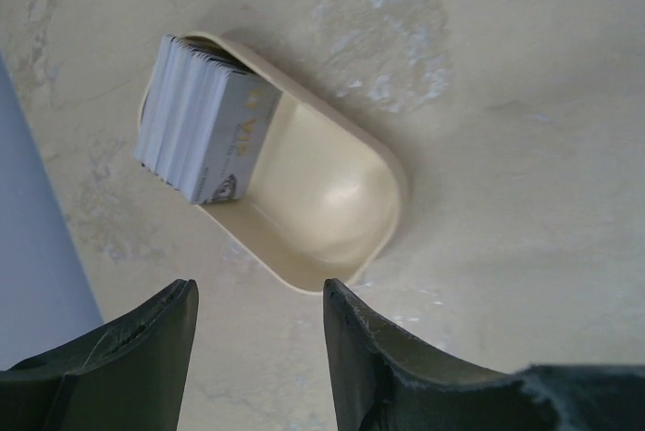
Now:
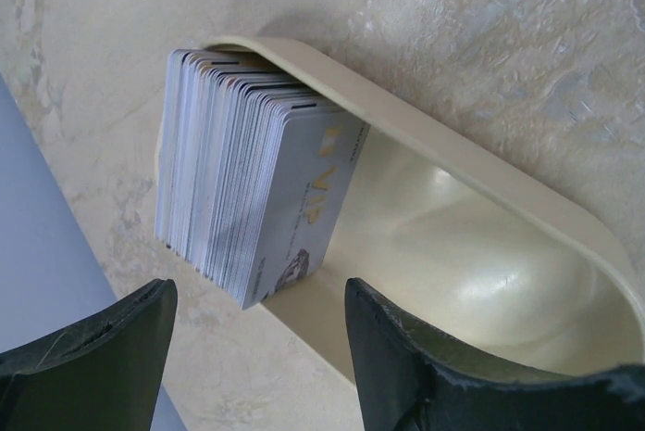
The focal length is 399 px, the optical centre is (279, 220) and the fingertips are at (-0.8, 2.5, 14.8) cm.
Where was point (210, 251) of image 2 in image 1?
[173, 160]
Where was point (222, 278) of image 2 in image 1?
[179, 180]
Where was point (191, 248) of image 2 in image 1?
[159, 162]
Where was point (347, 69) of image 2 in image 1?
[269, 63]
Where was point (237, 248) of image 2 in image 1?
[191, 157]
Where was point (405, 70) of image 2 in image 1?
[301, 68]
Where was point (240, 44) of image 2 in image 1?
[207, 38]
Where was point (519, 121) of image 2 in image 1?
[357, 100]
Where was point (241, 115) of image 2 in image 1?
[203, 74]
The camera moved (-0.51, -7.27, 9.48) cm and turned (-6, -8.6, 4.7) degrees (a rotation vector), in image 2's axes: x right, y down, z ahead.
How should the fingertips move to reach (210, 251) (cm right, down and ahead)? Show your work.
Match in image 1: (173, 160)
Lens distortion: small
Without the rotation = (173, 160) rotated by (6, 8.6, -4.7) degrees = (227, 125)
Disparity in y = 125 - 251 = -126 px
Pixels from centre = 125 - 220 = -95 px
Depth = (focal length × move down - pixels from centre × move ahead) / disparity = (399 × (-7.27) - (-95) × 9.48) / (-126) = (-2900.73 - (-900.6)) / (-126) = -2000.13 / (-126) = 15.9 cm
Right of the camera = (x - centre x) × depth / focal length = (210 - 279) × 15.9 / 399 = -2.7 cm
Down from the camera = (y - centre y) × depth / focal length = (251 - 220) × 15.9 / 399 = 1.2 cm
From the fingertips = (right, down, depth) - fingertips = (-2.7, 1.2, 15.9) - (-0.8, 2.5, 14.8) = (-1.9, -1.3, 1.1) cm
Between the fingers? no
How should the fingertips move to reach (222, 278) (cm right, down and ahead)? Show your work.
Match in image 1: (179, 180)
Lens distortion: small
Without the rotation = (179, 180) rotated by (6, 8.6, -4.7) degrees = (235, 145)
Disparity in y = 145 - 278 = -133 px
Pixels from centre = 145 - 220 = -75 px
Depth = (focal length × move down - pixels from centre × move ahead) / disparity = (399 × (-7.27) - (-75) × 9.48) / (-133) = (-2900.73 - (-711)) / (-133) = -2189.73 / (-133) = 16.5 cm
Right of the camera = (x - centre x) × depth / focal length = (222 - 279) × 16.5 / 399 = -2.4 cm
Down from the camera = (y - centre y) × depth / focal length = (278 - 220) × 16.5 / 399 = 2.4 cm
From the fingertips = (right, down, depth) - fingertips = (-2.4, 2.4, 16.5) - (-0.8, 2.5, 14.8) = (-1.6, -0.1, 1.7) cm
Between the fingers? maybe
